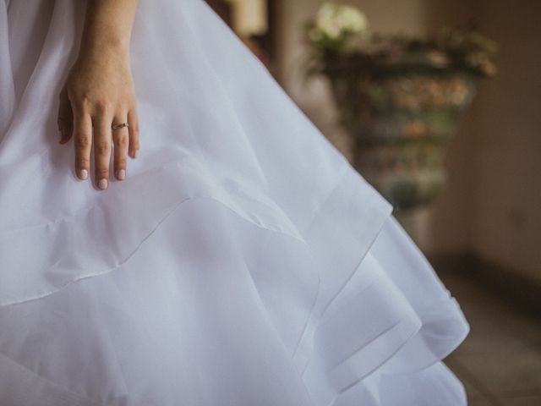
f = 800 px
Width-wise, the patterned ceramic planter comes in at 1.3 ft.
